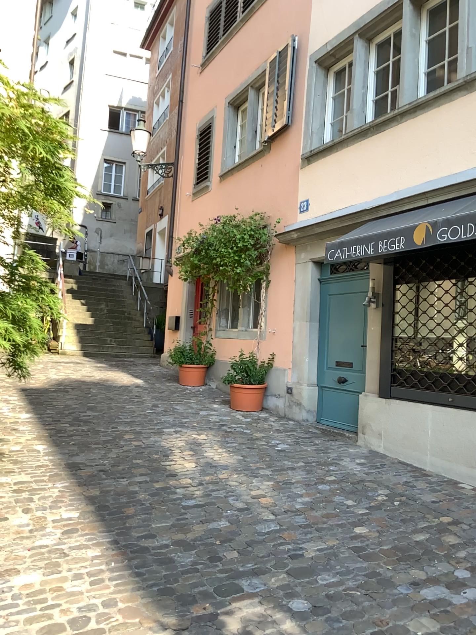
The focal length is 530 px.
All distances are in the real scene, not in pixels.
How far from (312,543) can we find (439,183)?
10.9ft

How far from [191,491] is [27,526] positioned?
1151 millimetres

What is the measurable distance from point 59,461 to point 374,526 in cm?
255

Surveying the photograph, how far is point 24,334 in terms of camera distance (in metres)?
2.57

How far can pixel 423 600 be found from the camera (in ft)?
8.36

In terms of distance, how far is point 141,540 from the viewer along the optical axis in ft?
9.95

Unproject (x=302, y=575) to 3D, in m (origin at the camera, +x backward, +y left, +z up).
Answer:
(-2.74, -0.33, -1.35)

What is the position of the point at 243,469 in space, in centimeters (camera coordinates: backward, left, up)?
(-443, -3, -129)

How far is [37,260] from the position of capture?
2264 mm

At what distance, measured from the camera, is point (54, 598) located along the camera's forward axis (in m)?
2.42

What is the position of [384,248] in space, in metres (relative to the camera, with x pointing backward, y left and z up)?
(-4.50, -1.24, 0.58)

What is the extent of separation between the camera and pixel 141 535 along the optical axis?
3096 mm

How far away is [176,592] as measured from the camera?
2.53m

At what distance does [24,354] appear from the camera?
2570 millimetres

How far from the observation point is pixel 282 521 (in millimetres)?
3412

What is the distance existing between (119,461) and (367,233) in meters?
2.99

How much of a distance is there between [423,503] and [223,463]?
5.37 ft
